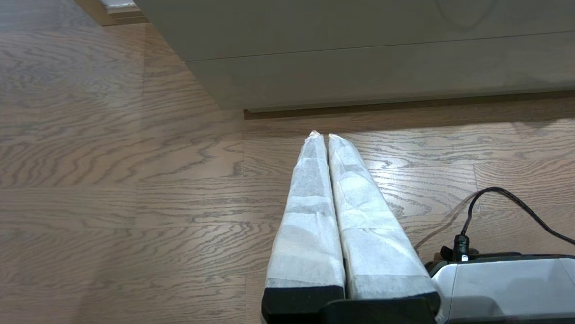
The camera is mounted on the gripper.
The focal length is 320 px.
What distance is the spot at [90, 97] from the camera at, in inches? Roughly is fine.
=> ~38 in.
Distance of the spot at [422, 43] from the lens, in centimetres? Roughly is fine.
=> ~55 cm.
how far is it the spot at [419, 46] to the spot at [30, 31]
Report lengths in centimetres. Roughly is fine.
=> ~119 cm.
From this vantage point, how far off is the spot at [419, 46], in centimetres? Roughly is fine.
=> ~56 cm.
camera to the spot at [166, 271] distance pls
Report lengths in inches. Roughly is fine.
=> ~33 in.
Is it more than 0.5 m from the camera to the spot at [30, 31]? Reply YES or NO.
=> YES.
